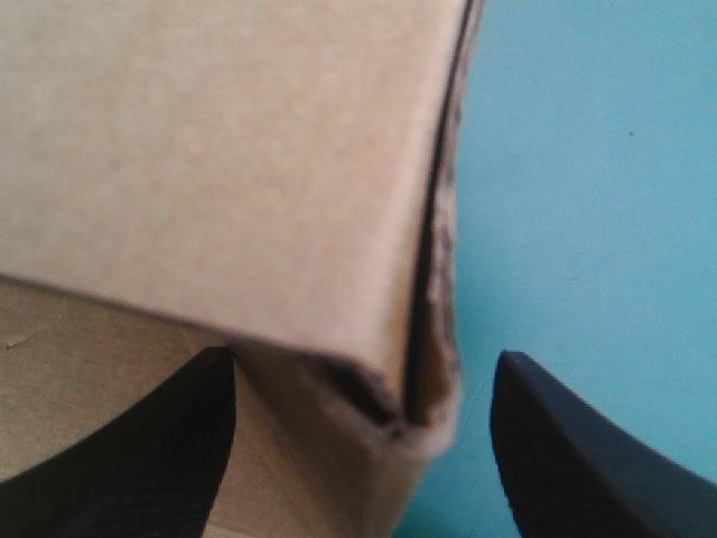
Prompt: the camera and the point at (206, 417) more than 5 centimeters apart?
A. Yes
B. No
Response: A

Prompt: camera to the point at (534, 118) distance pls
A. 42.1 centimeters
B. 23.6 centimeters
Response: B

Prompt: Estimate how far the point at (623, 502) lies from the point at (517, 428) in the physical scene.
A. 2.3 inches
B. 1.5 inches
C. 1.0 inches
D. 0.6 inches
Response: B

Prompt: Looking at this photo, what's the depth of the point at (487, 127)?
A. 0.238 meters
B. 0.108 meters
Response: A

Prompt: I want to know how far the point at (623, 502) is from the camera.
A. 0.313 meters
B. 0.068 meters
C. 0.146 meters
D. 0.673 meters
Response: B

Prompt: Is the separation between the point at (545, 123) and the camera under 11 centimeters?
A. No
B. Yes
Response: A

